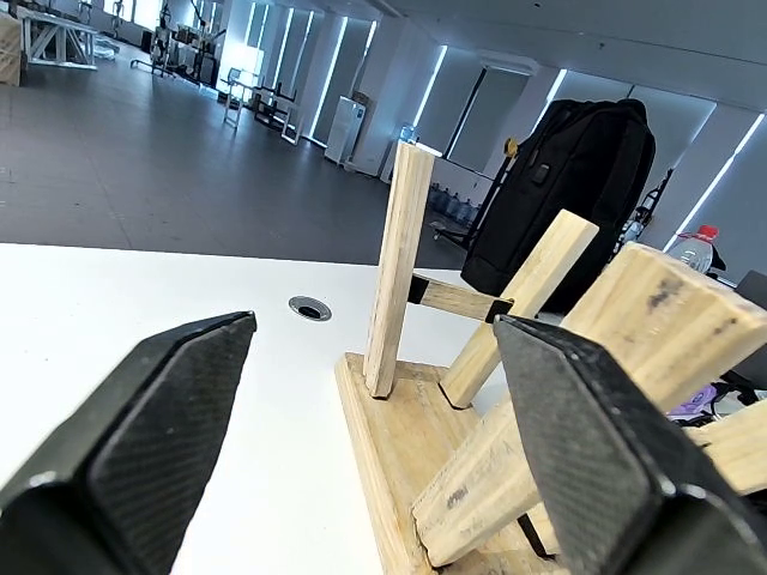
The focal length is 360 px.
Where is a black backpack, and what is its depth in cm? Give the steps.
Location: (577, 180)
Opposite edges: (508, 171), (622, 227)
Span in the image = sqrt((622 - 508)**2 + (227 - 171)**2) = 127 px
Physical span ~ 26.1 cm
Depth = focal length * physical span / span in the image = 360 * 26.1 / 127 = 74.0 cm
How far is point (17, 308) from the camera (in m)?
0.29
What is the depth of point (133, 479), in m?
0.05
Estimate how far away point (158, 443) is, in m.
0.06
